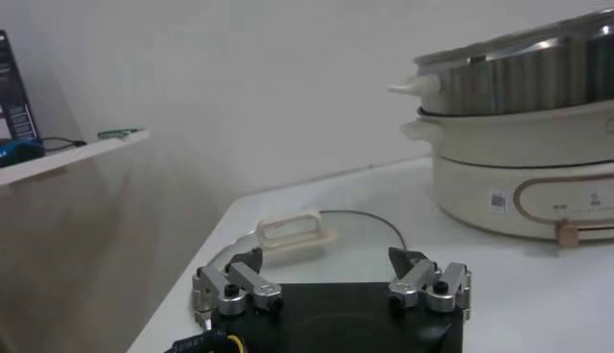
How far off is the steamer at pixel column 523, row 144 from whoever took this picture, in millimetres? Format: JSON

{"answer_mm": 314}

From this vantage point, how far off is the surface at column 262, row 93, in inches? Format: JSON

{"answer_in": 28}

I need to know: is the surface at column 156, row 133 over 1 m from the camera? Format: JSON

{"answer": false}

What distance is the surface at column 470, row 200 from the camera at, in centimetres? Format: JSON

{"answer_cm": 38}

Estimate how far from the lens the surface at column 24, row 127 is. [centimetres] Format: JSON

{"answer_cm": 68}

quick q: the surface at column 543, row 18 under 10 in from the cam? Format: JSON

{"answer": false}

